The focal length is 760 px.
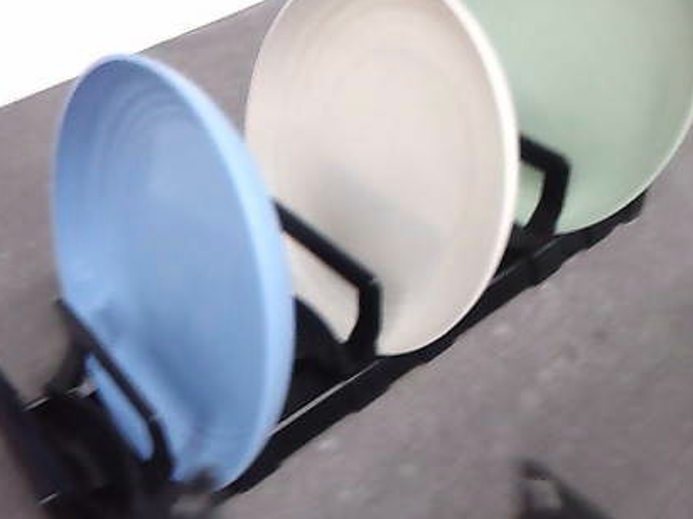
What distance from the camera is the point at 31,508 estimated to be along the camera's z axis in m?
0.393

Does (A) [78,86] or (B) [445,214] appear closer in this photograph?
(A) [78,86]

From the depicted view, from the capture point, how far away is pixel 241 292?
33.5 cm

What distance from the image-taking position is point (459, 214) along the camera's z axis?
0.391m

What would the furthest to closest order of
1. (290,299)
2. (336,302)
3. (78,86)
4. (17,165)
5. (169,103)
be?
(17,165), (336,302), (78,86), (169,103), (290,299)

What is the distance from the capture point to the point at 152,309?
412 millimetres

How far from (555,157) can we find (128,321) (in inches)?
10.27

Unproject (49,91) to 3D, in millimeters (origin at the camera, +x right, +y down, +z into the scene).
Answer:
(-270, -152, 719)

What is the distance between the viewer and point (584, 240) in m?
0.495

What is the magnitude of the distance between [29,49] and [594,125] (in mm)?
493

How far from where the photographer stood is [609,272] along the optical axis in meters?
0.484

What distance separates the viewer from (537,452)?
38.8cm

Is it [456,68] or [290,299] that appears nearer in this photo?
[290,299]

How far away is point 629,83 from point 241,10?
0.469 metres

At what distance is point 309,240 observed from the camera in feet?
1.381

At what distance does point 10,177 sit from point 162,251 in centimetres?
29.3

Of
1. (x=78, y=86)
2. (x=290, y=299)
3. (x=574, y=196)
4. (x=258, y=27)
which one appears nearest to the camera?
(x=290, y=299)

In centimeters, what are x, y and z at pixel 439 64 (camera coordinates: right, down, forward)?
(4.6, -9.7, 38.6)

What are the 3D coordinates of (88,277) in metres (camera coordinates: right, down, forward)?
(-0.142, 0.010, 0.426)

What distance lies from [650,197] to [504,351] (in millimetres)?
180

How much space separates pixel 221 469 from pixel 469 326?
7.09 inches

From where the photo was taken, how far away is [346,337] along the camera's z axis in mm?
424

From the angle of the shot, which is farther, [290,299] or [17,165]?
[17,165]
